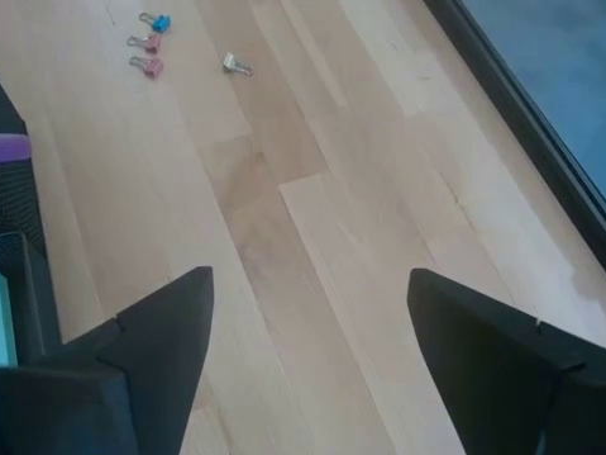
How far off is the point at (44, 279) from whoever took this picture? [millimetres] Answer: 229 millimetres.
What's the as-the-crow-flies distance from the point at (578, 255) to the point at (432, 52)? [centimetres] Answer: 22.4 centimetres.
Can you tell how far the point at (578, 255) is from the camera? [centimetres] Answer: 35.4 centimetres.
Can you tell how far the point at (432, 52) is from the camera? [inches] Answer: 16.1 inches.
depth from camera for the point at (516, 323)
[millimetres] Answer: 78 millimetres.
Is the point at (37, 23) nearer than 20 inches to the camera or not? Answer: Yes.
